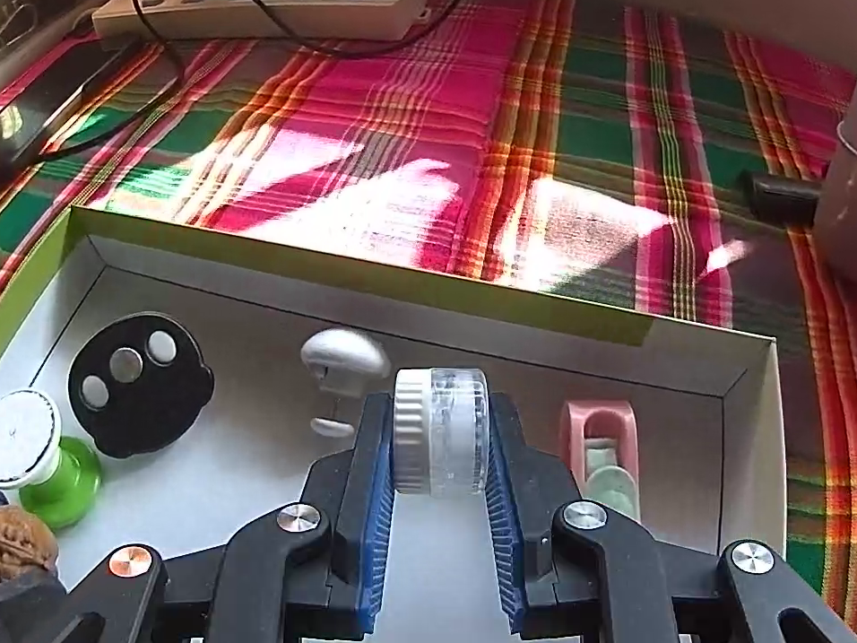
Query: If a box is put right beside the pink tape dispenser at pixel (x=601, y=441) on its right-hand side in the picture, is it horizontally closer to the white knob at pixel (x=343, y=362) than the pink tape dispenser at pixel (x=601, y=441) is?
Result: no
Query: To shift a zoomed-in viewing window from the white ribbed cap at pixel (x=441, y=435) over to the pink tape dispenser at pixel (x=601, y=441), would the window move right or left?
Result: right
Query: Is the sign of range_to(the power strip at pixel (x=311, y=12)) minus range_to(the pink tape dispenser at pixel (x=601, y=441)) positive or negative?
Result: positive
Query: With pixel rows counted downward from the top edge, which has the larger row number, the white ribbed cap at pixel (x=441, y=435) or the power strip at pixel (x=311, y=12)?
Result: the white ribbed cap
